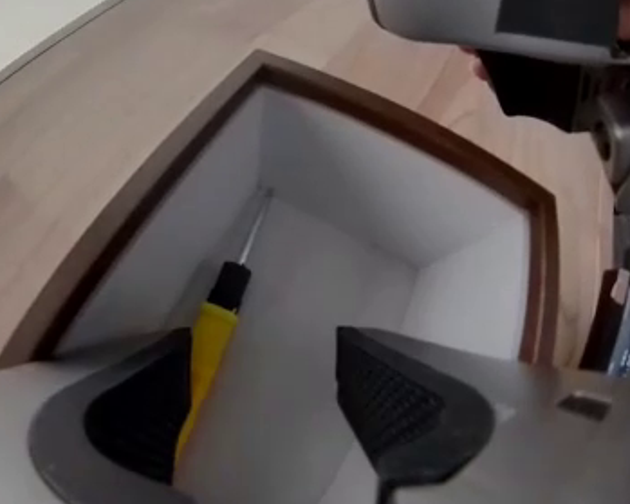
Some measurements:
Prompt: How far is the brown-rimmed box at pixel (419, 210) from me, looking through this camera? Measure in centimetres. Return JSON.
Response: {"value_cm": 12.2}

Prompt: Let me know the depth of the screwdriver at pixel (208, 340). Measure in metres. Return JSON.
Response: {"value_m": 0.129}

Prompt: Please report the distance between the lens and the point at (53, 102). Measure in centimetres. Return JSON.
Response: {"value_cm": 15.0}

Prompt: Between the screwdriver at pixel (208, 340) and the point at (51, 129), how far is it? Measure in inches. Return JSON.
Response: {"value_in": 8.4}

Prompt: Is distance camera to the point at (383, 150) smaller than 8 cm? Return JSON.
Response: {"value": false}

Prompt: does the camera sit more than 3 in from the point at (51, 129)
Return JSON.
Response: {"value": true}

